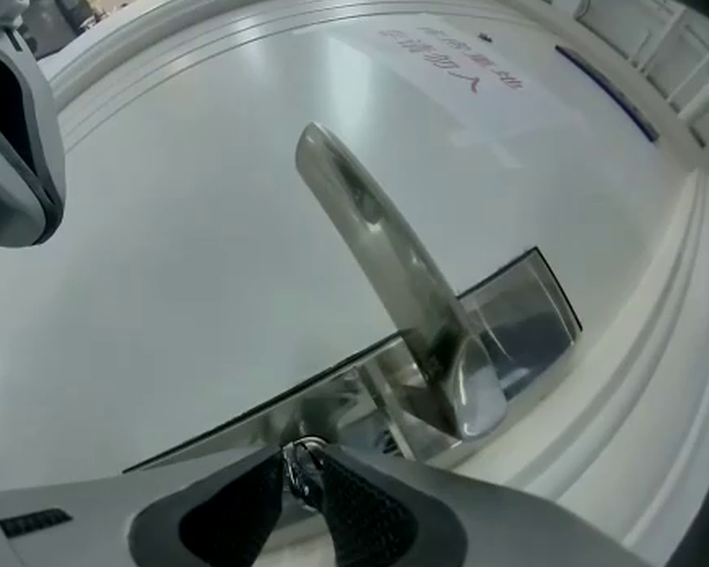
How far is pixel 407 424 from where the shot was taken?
0.114m

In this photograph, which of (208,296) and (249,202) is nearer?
(208,296)

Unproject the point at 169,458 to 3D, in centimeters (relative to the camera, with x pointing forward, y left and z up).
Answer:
(9.7, 10.9, -10.5)

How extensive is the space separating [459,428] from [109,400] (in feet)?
0.685

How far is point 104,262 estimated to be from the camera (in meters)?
0.141

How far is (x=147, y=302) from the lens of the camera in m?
0.133

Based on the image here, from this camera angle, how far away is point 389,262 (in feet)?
0.270

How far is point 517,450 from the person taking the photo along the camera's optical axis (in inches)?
4.17

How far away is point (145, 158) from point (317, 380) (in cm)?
26.4

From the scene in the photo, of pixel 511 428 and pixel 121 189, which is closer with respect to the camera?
pixel 511 428

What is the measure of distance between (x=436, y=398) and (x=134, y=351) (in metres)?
0.181

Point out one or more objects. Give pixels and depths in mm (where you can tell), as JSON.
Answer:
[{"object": "lock plate", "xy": [509, 320], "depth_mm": 144}, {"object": "small metal key", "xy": [303, 471]}]

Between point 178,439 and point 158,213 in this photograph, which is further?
point 158,213

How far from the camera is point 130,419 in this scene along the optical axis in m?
0.103

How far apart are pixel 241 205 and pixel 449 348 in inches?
6.31

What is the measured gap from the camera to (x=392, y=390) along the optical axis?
0.120 m

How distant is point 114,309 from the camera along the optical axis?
12.9cm

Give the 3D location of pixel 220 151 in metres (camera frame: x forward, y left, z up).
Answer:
(0.183, 0.108, 0.117)
